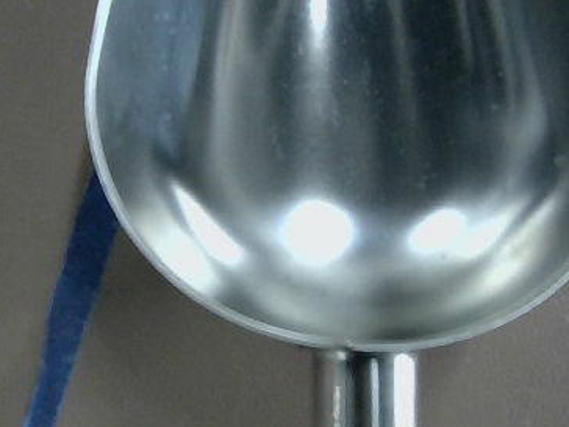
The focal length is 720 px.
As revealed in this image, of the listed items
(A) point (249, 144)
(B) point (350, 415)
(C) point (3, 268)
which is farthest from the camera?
(C) point (3, 268)

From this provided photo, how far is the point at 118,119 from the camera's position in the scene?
0.141 metres

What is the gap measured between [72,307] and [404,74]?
93 millimetres

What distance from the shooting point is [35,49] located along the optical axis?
17.6 cm

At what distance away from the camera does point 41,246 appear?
17.2cm

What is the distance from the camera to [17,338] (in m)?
0.170

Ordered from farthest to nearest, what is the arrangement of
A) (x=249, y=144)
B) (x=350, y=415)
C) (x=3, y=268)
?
(x=3, y=268) > (x=249, y=144) > (x=350, y=415)

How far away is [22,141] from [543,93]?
11.8 centimetres

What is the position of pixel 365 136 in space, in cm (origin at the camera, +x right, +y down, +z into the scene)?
(1.7, -1.6, 15.3)

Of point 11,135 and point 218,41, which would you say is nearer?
point 218,41

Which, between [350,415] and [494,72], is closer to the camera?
[350,415]

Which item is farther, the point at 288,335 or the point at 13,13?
the point at 13,13

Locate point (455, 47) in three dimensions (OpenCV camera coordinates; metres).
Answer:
(0.037, -0.035, 0.157)

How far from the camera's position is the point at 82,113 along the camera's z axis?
17.5 centimetres

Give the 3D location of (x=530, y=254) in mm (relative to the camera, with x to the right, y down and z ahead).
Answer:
(48, 8, 139)

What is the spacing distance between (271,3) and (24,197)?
2.88 inches

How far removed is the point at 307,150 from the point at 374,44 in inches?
1.10

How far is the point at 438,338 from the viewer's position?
13.1 cm

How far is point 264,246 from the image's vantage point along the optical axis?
144 mm

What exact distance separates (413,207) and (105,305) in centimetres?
7.6

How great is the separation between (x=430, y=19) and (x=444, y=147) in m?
0.029

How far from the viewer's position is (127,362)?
0.557 ft

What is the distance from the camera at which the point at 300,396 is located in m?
0.169
